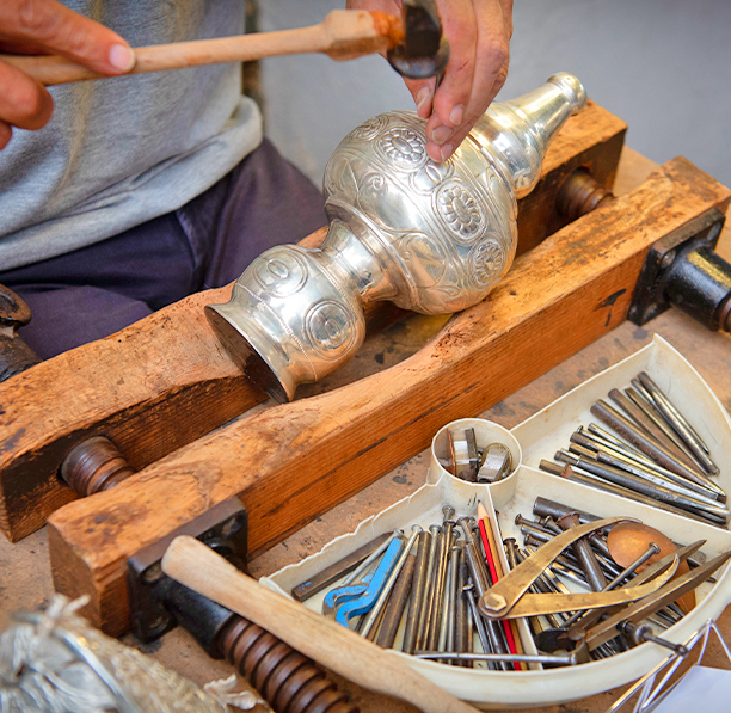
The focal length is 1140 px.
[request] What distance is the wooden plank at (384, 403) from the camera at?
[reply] ~79.5 centimeters
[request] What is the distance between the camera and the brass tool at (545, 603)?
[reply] ~71.6 centimeters
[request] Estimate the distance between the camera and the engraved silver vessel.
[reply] ~78.5 centimeters
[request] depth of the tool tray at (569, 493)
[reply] ~80.9 centimeters
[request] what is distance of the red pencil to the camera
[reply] ~75.8 centimeters
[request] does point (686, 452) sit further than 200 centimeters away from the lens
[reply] no
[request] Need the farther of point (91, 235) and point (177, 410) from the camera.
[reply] point (91, 235)
